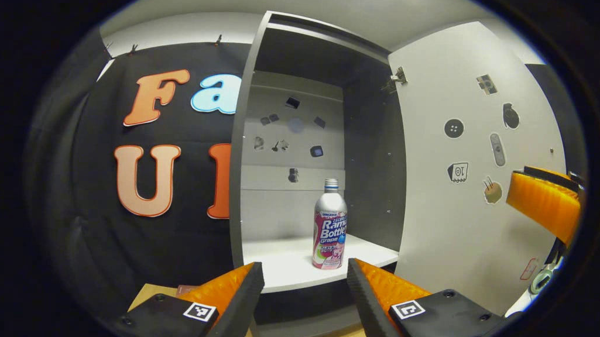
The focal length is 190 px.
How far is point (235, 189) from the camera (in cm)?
22.3
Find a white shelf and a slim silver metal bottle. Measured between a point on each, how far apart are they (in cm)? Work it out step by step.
White shelf: pixel (286, 261), depth ≈ 38.3 cm
Slim silver metal bottle: pixel (329, 226), depth ≈ 32.7 cm
Gap across the image ≈ 14.2 cm
Depth gap = 38.3 - 32.7 = 5.6 cm
Straight-line distance = √(gap across the image² + depth gap²) = √(14.2² + 5.6²) = 15.3 cm
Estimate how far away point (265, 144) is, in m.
0.54
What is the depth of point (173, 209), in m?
0.58
